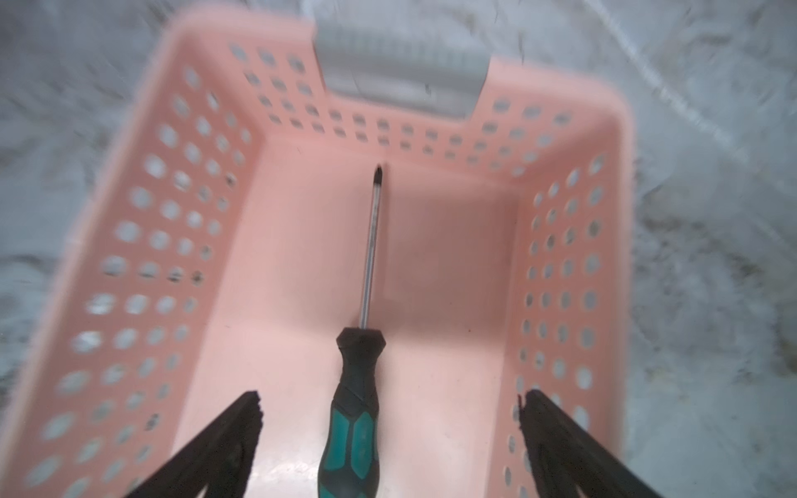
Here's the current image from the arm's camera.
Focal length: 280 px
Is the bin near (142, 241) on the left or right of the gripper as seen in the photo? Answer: For the bin near (142, 241), it's left.
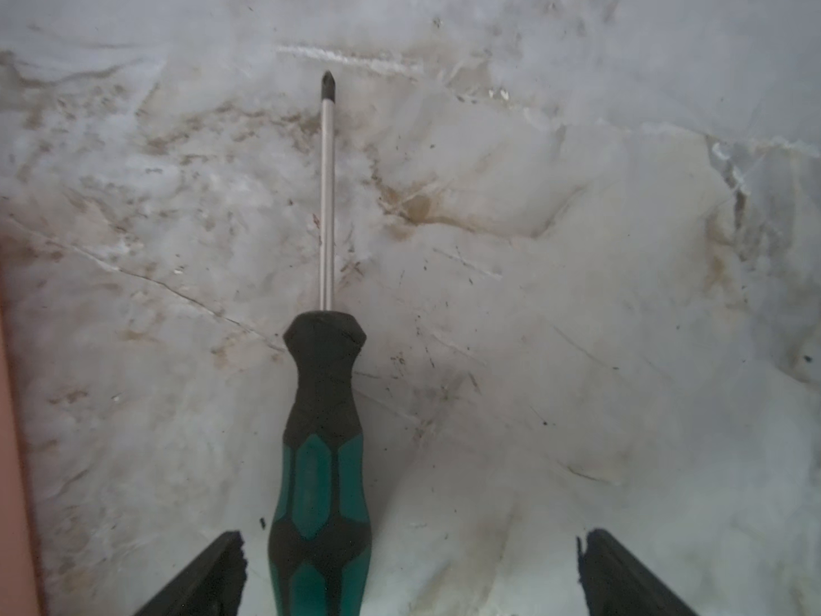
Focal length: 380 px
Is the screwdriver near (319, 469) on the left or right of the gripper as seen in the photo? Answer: For the screwdriver near (319, 469), it's left.
